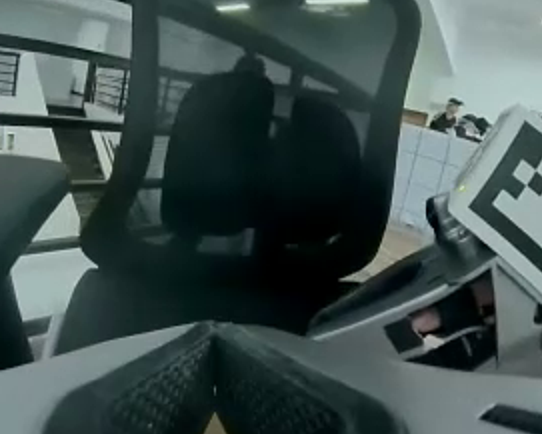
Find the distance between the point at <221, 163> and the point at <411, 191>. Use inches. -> ~20.6 inches
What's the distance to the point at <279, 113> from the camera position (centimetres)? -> 41.3 centimetres or so.
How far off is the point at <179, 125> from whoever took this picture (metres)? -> Its depth is about 0.348 metres.
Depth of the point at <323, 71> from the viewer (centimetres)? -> Estimated at 43.5 centimetres.
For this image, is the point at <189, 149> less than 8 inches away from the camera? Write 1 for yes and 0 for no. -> 0
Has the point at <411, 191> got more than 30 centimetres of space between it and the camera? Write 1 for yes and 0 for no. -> 1
